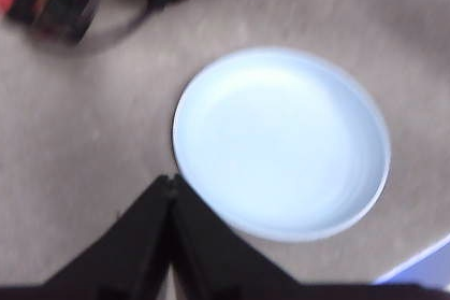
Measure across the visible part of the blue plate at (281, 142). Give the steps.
Physical span ≈ 19.7 cm
Edge pixels: (207, 68), (358, 219)
Span in pixels = √((358 − 207)² + (219 − 68)²) = 214 px
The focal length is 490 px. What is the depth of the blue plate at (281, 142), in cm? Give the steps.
Distance = focal length × physical span ÷ span in pixels = 490 × 19.7 ÷ 214 = 45.1 cm
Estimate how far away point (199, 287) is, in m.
0.082
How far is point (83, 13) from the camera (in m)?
0.327
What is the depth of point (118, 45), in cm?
54.3
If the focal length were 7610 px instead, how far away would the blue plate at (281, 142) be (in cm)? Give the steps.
Distance = focal length × physical span ÷ span in pixels = 7610 × 19.7 ÷ 214 = 700.5 cm
